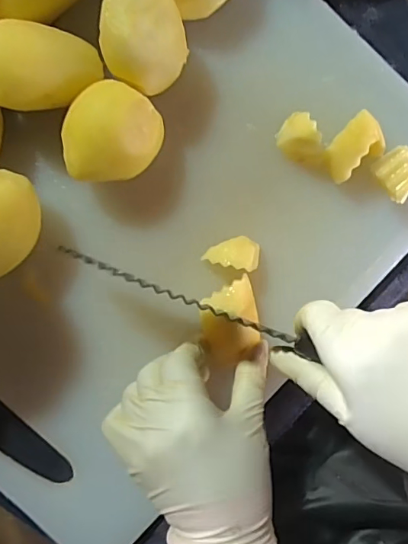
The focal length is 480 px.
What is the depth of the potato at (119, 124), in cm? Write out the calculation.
Opposite edges: (61, 130), (164, 130)
Real span ≈ 6.3 cm
Apparent span = 164 − 61 = 103 px
Depth = focal length × real span / apparent span = 480 × 6.3 / 103 = 29.4 cm
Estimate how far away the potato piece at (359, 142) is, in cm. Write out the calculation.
Opposite edges: (328, 165), (380, 126)
Real span ≈ 4.2 cm
Apparent span = √((380 − 328)² + (165 − 126)²) = 65 px
Depth = focal length × real span / apparent span = 480 × 4.2 / 65 = 31.0 cm
